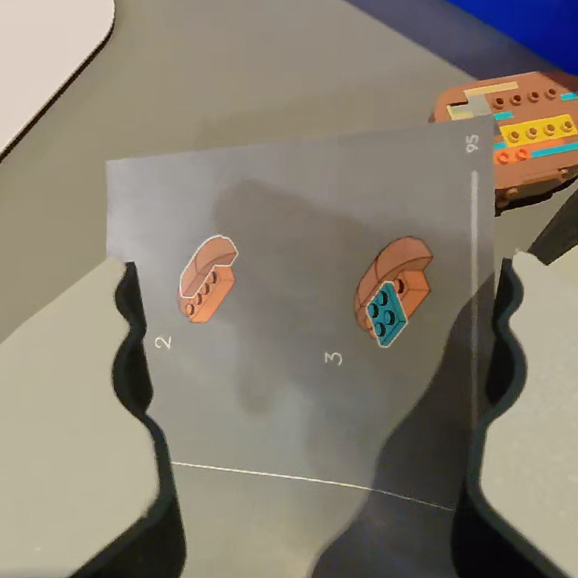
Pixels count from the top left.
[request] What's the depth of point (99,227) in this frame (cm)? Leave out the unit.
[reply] 22.1
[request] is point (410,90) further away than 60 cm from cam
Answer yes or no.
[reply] no
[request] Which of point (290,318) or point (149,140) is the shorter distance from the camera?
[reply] point (290,318)
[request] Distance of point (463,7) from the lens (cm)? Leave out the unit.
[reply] 27.1
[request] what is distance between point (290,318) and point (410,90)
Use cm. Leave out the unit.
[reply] 14.1
